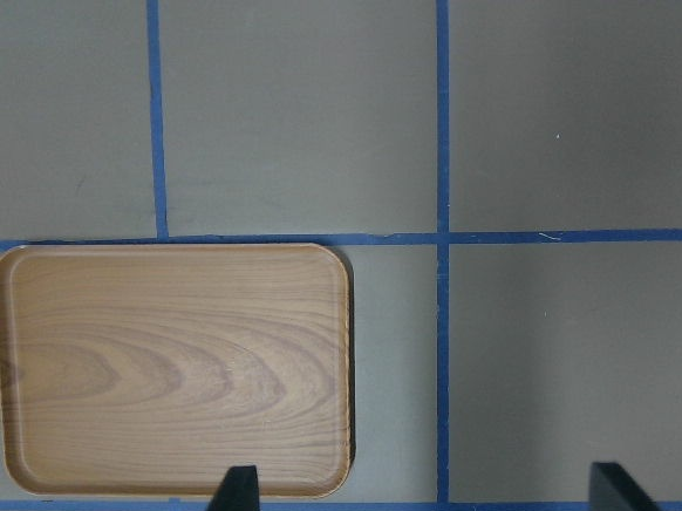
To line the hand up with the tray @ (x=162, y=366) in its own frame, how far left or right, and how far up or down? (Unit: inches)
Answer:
8.1 inches left; 2.1 inches down
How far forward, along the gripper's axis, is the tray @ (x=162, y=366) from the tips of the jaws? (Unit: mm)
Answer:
318 millimetres
